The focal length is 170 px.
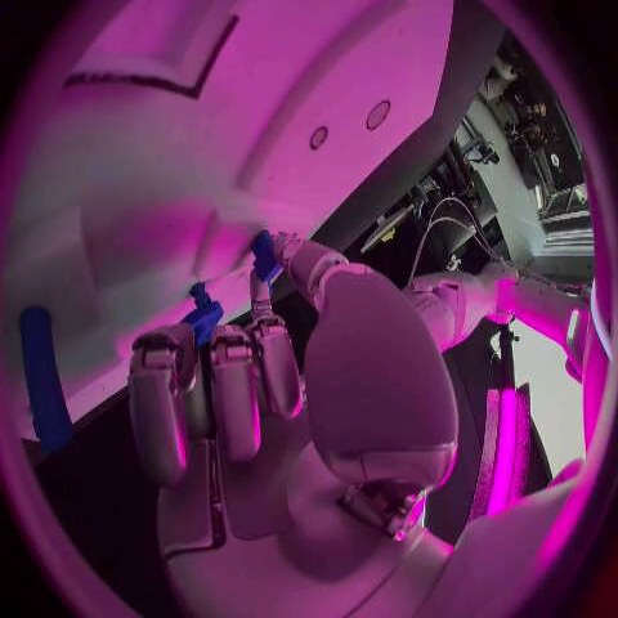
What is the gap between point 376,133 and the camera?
0.10 metres

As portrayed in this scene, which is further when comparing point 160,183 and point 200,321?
point 200,321

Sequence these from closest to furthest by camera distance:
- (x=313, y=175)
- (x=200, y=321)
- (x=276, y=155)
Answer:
1. (x=276, y=155)
2. (x=313, y=175)
3. (x=200, y=321)

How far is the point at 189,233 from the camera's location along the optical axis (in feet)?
0.27

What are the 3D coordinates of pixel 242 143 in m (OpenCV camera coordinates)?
(-0.027, -0.059, 0.061)

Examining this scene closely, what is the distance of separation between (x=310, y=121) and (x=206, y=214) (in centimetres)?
6.6

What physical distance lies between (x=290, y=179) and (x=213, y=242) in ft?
0.19

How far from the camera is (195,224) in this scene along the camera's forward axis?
7.9 centimetres

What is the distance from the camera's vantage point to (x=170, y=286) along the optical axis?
0.332 feet

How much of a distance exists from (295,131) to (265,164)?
20 mm

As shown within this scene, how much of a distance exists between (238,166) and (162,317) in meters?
0.12

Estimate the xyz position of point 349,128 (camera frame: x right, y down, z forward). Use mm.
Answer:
(28, -90, 83)

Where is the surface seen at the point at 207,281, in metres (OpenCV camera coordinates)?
(-0.083, -0.019, 0.137)

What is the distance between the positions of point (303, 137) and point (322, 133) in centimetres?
1.4

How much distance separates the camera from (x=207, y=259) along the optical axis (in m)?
0.10

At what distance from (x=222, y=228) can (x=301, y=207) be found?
0.238 feet

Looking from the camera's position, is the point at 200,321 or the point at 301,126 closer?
the point at 301,126

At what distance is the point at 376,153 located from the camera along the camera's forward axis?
0.14 m

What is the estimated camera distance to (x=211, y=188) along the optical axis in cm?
7.0

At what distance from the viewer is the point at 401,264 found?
2.06 meters

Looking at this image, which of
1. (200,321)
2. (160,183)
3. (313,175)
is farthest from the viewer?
(200,321)

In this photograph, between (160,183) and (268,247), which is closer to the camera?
(160,183)

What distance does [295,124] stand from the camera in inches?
2.49
